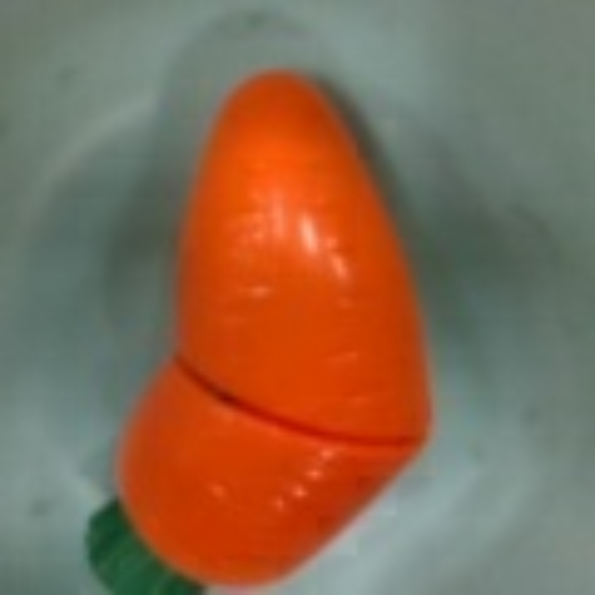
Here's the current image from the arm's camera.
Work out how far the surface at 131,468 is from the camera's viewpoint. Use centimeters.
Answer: 10.3 centimeters.
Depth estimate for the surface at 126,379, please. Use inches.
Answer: 4.9 inches.
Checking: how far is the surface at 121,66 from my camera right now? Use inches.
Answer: 4.2 inches.
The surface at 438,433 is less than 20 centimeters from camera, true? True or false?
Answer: True.
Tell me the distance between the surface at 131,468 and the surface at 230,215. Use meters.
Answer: 0.038 meters.
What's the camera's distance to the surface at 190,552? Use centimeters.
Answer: 9.9 centimeters.
